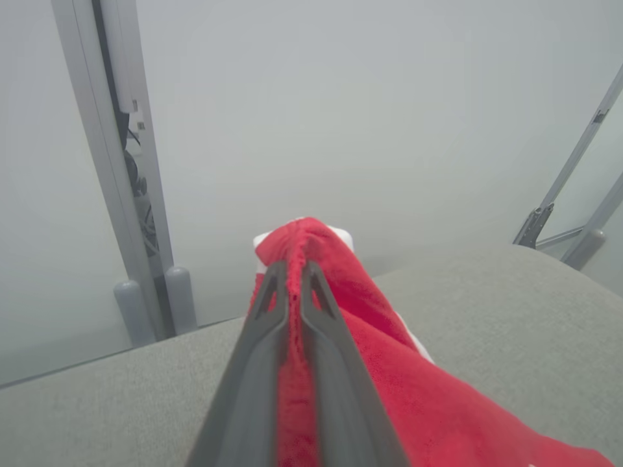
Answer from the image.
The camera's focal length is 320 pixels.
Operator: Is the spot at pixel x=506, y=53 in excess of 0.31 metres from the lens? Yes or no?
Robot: yes
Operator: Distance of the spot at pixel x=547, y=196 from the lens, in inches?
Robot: 35.1 inches
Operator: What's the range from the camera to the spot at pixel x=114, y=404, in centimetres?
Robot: 21.1 centimetres
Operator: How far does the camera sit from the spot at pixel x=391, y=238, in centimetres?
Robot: 71.9 centimetres
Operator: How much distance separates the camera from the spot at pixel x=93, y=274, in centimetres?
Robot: 44.6 centimetres
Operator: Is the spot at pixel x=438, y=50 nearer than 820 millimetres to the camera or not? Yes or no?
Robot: yes
